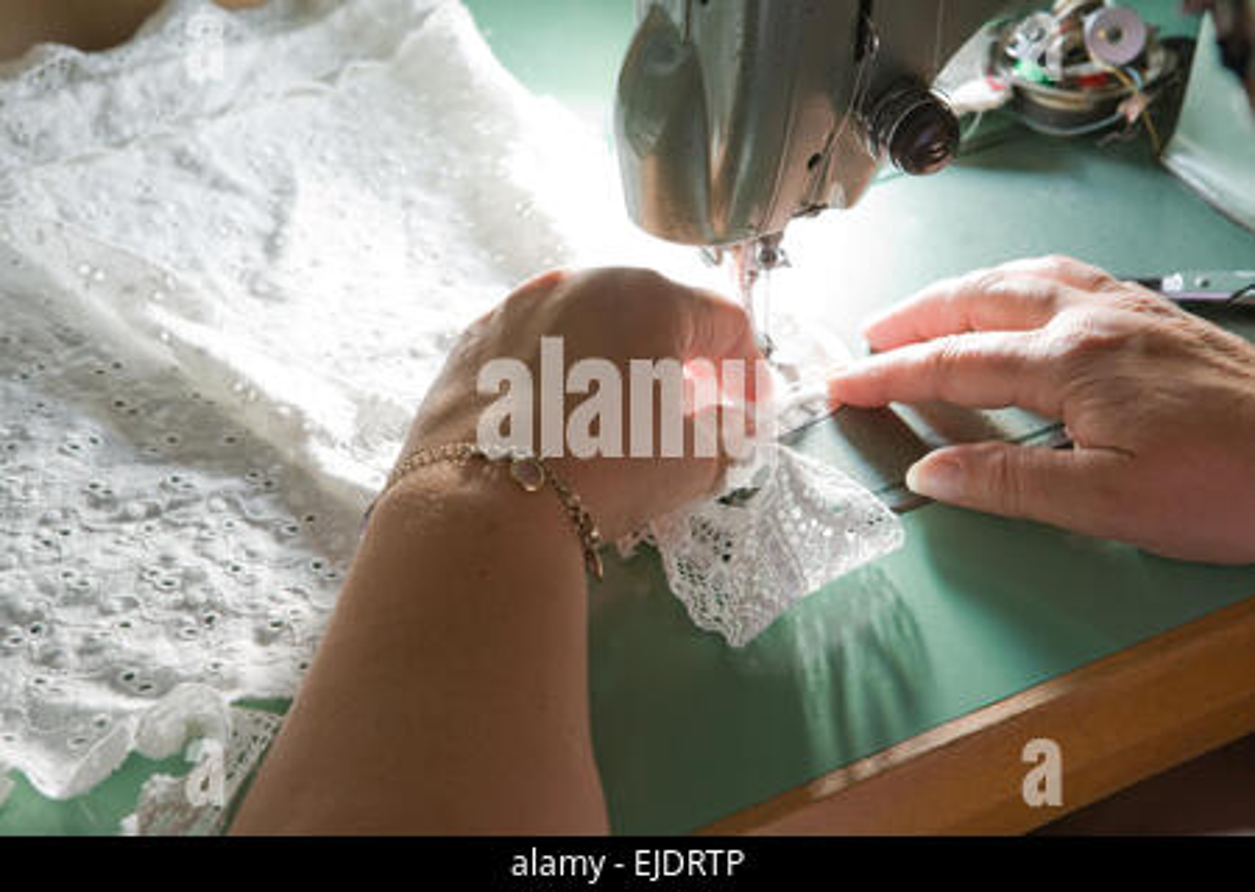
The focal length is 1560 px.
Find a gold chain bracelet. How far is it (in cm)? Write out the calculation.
Pixel: (525, 480)
Edge pixels: (419, 450), (601, 533)
Span in the image = √((601 - 419)² + (533 - 450)²) = 200 px
True span ≈ 6.0 cm
Distance = focal length × true span / span in the image = 1560 × 6.0 / 200 = 46.8 cm
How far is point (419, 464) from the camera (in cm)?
47.3
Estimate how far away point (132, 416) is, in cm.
53.3
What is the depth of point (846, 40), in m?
0.477
